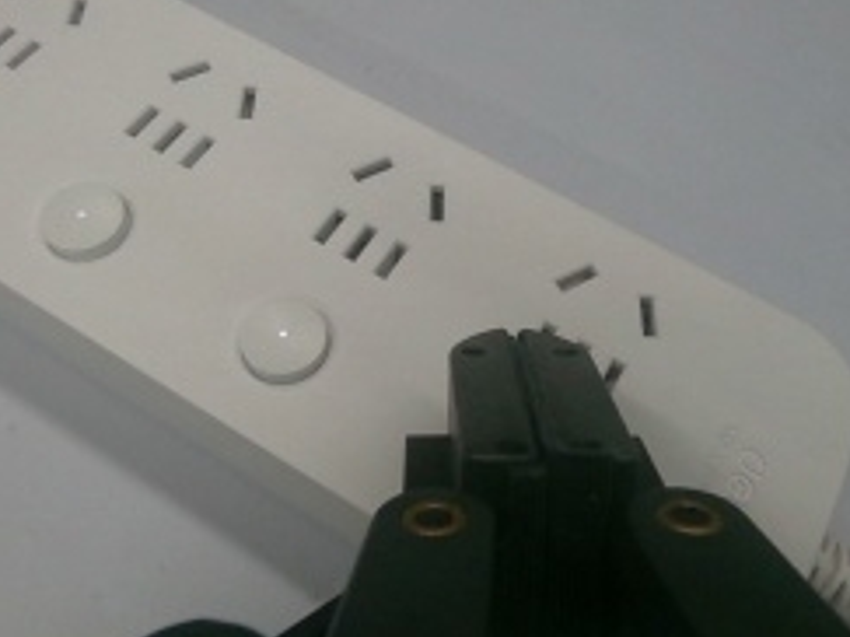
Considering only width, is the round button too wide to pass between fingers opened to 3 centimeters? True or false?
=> False.
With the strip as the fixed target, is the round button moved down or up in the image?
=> Up.
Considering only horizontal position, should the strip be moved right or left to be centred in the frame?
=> Right.
